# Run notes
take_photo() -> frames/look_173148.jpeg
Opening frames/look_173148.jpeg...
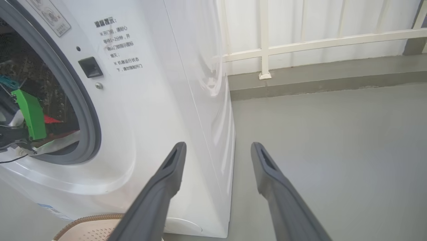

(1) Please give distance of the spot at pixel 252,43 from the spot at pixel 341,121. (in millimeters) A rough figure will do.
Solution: 517mm
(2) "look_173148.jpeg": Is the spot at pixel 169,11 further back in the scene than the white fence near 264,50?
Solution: nope
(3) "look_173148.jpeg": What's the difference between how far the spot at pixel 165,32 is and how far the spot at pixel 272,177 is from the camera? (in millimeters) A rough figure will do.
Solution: 79mm
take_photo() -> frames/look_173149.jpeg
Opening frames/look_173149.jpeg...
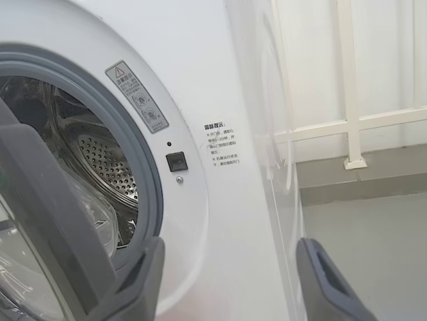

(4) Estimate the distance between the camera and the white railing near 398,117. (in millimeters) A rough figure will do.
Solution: 992mm
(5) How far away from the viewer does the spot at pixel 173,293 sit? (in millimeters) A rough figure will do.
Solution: 431mm
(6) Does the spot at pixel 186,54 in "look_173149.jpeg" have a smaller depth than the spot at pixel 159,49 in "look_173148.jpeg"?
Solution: nope
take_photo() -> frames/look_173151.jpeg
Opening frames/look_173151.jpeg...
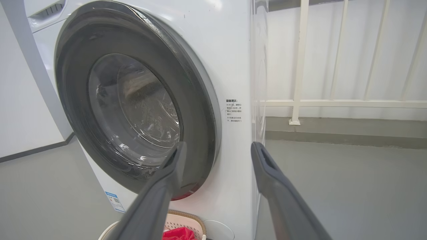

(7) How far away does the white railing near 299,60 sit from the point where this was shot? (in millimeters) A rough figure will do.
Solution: 804mm
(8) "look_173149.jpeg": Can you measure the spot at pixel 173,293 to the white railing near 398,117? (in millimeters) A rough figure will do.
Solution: 880mm
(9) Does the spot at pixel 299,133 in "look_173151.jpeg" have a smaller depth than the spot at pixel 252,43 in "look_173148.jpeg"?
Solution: nope
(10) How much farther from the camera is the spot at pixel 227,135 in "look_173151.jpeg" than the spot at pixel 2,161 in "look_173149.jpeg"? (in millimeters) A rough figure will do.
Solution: 137mm
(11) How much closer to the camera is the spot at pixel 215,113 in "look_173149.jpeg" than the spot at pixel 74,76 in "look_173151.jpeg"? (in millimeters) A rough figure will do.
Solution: 61mm
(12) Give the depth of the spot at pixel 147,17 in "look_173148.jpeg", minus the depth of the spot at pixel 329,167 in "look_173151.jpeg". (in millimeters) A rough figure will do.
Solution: -640mm
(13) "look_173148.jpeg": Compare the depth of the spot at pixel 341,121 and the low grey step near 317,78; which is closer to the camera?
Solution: the spot at pixel 341,121
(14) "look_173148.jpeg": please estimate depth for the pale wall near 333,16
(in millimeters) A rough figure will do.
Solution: 718mm
